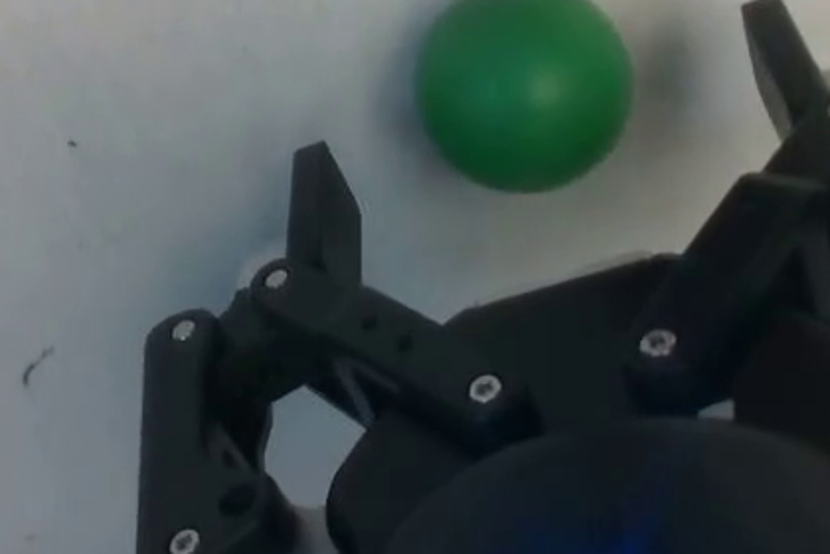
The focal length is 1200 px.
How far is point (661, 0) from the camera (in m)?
0.260
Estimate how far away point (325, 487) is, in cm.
34.9
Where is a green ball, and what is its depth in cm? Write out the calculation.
Location: (522, 68)
Edges: (448, 9), (599, 160)
Size in the image = √((599 − 448)² + (160 − 9)²) = 214 px
Physical size ≈ 4.3 cm
Depth = focal length × physical size / size in the image = 1200 × 4.3 / 214 = 24.1 cm
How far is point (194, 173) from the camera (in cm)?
28.2
